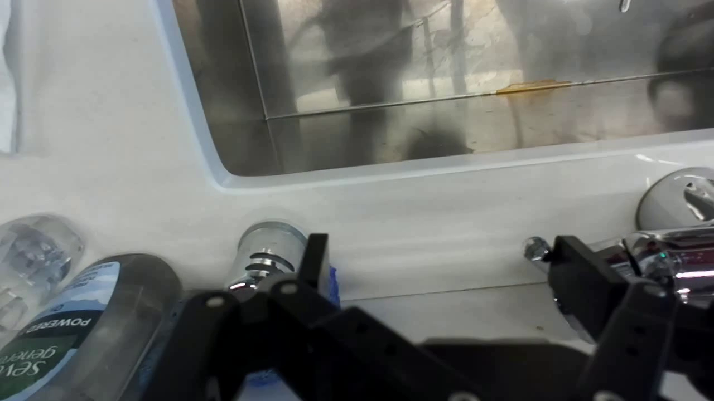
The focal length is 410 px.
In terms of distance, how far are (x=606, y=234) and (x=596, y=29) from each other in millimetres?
219

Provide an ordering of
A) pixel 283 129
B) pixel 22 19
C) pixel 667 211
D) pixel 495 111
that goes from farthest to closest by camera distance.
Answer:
pixel 283 129 > pixel 495 111 > pixel 667 211 > pixel 22 19

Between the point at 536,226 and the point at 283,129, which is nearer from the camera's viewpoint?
the point at 536,226

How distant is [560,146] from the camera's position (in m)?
0.248

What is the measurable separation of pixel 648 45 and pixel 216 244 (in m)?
0.417

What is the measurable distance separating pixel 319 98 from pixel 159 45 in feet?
0.648

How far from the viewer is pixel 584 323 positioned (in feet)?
0.439

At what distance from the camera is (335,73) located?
38.3 centimetres

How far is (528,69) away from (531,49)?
1.8cm

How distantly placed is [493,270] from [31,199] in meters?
0.288

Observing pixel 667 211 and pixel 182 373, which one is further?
pixel 667 211

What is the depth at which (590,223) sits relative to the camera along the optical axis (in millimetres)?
257

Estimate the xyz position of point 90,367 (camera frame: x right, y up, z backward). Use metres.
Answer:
(-0.122, -0.075, -0.186)

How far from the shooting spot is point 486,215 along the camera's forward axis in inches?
9.97

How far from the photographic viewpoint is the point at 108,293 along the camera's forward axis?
22.3cm

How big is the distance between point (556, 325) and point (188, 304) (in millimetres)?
220

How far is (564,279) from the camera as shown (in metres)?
0.146

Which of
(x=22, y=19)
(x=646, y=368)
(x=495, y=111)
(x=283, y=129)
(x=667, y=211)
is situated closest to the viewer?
(x=646, y=368)

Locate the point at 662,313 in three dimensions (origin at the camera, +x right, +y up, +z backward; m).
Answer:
(0.076, -0.028, -0.103)

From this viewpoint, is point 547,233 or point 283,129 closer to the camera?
point 547,233

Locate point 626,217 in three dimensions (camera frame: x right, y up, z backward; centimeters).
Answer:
(16.8, -1.0, -25.7)

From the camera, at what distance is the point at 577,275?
13.8 centimetres

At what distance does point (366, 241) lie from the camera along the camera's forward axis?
0.260 meters
